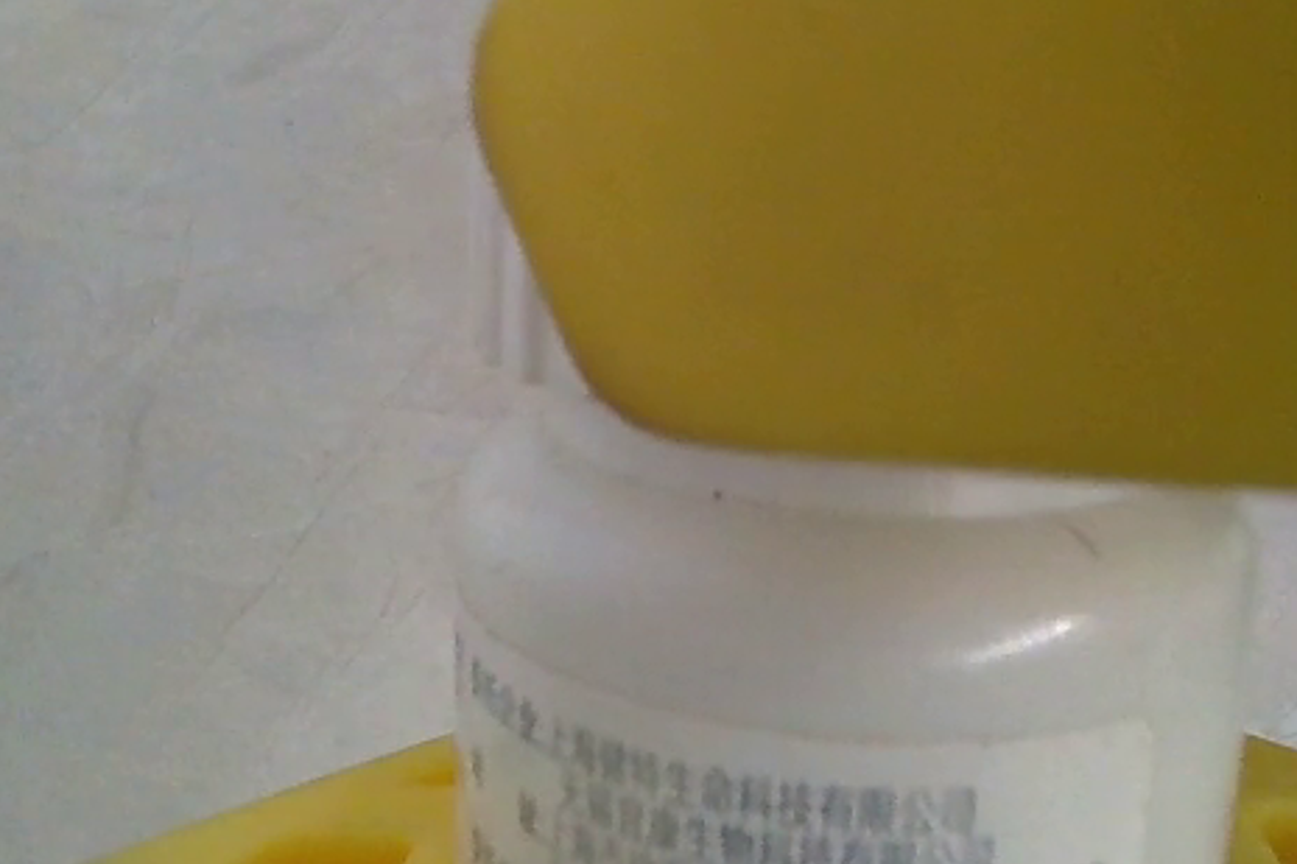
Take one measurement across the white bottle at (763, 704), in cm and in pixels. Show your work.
Actual span ≈ 4.1 cm
Endpoints: (459, 704), (1236, 704)
Span in the image = 1236 − 459 = 777 px
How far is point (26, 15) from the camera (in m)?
0.371
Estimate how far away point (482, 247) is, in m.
0.357
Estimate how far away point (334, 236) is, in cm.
35.0
